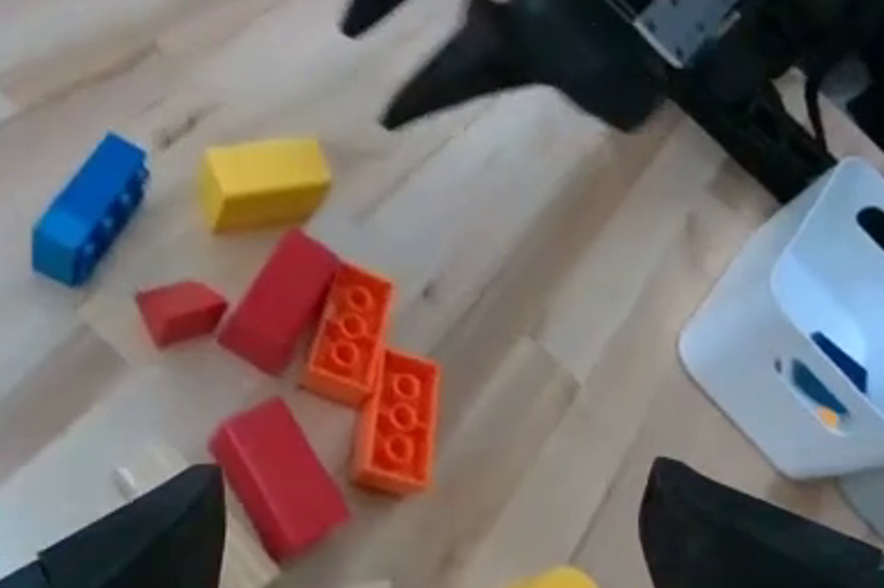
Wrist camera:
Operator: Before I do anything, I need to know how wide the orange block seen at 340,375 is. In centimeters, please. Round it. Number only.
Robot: 3
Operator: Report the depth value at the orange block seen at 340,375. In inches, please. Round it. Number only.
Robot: 14
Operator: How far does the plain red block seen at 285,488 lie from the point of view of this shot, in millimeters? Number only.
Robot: 306
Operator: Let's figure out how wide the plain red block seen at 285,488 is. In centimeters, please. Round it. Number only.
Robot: 4
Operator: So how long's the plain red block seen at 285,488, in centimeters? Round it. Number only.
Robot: 6
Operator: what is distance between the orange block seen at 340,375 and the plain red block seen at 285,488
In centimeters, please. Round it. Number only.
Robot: 7
